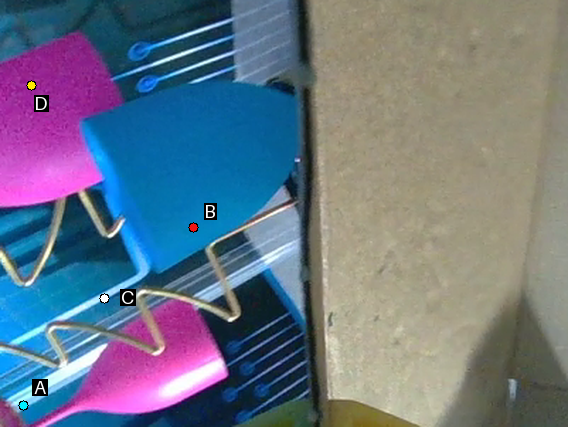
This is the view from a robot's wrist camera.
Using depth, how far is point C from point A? about 6.6 in
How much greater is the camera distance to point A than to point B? about 17.9 in
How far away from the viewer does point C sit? about 28.7 in
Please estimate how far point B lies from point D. about 4.7 in
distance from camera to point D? about 11.7 in
